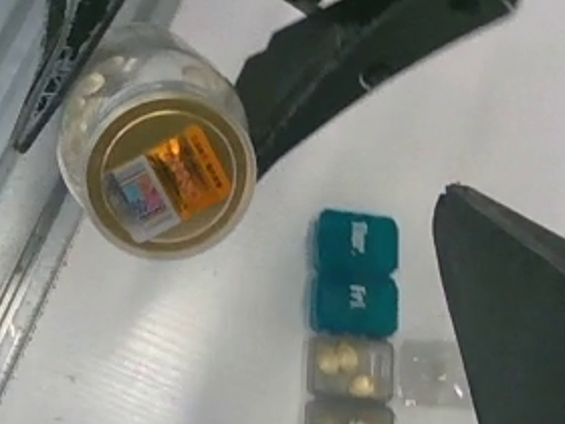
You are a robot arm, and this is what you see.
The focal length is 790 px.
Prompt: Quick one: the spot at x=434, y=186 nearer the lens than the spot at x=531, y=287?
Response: No.

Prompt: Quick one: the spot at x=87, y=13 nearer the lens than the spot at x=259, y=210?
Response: Yes.

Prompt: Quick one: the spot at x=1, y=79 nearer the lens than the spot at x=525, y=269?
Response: No.

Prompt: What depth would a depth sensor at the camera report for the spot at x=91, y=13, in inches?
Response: 7.5

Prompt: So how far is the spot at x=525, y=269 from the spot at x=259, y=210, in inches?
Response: 11.4

